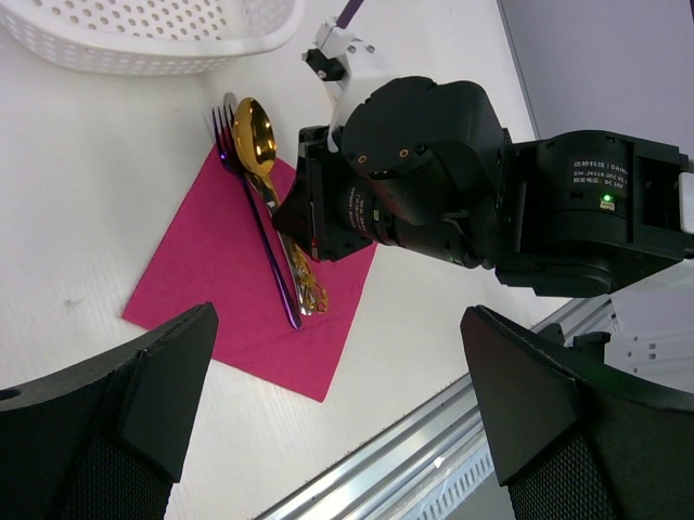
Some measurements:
Which side of the fork seen at (222, 116) do I nudge, right or left, so it ends up closer to the middle of the image?
A: left
B: right
A
Would a line sliding down from the top of the photo reach the dark handle seen at (287, 302) before the gold utensil seen at (254, 138)?
A: yes
B: no
B
If the camera were level and pointing due south, would the fork seen at (222, 116) be toward the west or east?
A: west
B: east
B
